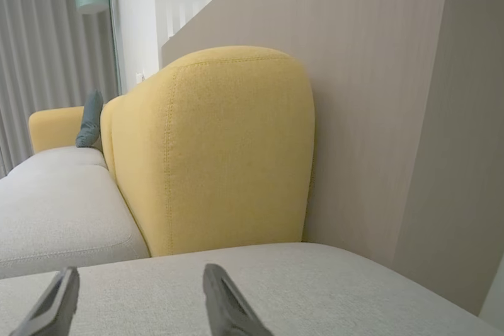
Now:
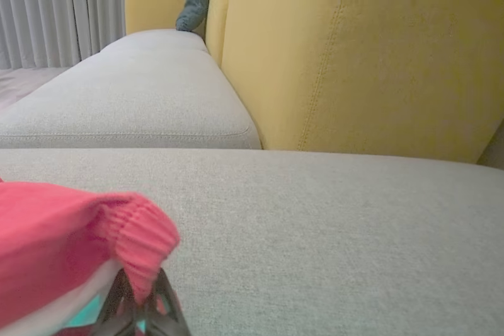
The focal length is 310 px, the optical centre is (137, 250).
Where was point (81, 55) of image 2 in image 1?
out of view
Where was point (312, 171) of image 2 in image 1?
[161, 279]
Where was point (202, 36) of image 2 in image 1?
[100, 150]
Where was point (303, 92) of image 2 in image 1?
[160, 208]
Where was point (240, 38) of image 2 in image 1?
[121, 158]
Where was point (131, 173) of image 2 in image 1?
[15, 308]
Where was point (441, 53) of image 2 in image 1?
[244, 171]
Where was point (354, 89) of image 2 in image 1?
[193, 203]
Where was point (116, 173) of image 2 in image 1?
[1, 311]
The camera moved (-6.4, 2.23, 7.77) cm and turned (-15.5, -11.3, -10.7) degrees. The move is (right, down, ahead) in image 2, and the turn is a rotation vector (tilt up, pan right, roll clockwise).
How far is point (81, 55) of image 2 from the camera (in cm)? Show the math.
Match in image 1: out of view, so can't triangulate
Depth ≈ 336.2 cm
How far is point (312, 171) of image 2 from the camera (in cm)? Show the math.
Match in image 1: (161, 279)
Lens distortion: small
Corrected for the turn = (161, 279) rotated by (15.5, 11.3, 10.7) degrees = (227, 204)
Parallax in x = 227 − 312 = -85 px
Pixels from centre = 227 − 137 = 90 px
Depth = (focal length × move right − pixels from centre × move ahead) / parallax = (310 × (-6.4) − 90 × 7.77) / (-85) = (-1984 − 699.3) / (-85) = -2683.3 / (-85) = 31.6 cm
